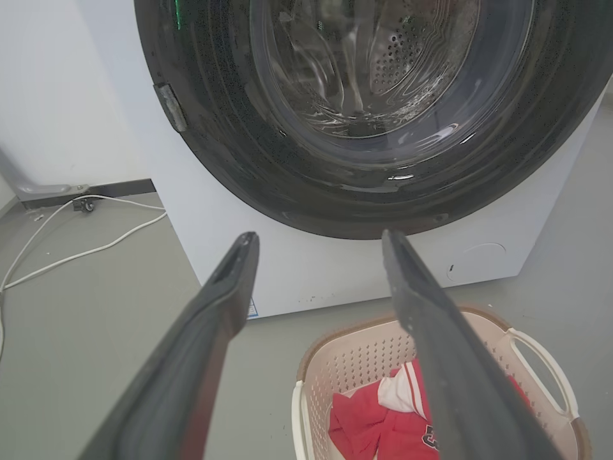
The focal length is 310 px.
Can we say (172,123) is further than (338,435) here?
No

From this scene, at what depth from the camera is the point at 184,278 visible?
790 mm

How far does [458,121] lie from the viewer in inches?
15.70

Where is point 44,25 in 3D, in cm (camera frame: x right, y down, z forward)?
(-65.8, -51.1, 77.1)

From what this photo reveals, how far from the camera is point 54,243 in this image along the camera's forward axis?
0.974 metres

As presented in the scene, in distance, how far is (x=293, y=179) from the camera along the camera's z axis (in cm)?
40.9

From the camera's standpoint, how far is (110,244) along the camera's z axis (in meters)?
0.927

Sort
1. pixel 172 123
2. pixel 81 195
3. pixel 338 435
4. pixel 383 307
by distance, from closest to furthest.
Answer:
1. pixel 172 123
2. pixel 338 435
3. pixel 383 307
4. pixel 81 195

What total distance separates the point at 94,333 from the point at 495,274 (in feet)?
2.815

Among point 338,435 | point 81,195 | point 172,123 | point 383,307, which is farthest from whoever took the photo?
point 81,195

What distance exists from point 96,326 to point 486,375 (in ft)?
2.773

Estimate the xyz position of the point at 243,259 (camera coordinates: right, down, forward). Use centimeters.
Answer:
(-1.9, 0.9, 9.6)

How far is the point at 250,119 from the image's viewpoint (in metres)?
0.363

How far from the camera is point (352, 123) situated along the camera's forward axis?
0.429 metres

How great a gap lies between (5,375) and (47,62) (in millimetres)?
766

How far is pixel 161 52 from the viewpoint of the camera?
0.302m

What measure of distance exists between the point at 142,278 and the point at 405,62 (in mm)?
763

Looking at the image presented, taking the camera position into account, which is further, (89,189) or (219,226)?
(89,189)

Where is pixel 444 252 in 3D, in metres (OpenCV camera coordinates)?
(0.252, 0.040, 0.553)

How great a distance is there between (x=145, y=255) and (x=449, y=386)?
0.942 meters

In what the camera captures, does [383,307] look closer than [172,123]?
No

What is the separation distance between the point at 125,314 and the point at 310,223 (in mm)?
541

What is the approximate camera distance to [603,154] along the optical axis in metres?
0.966
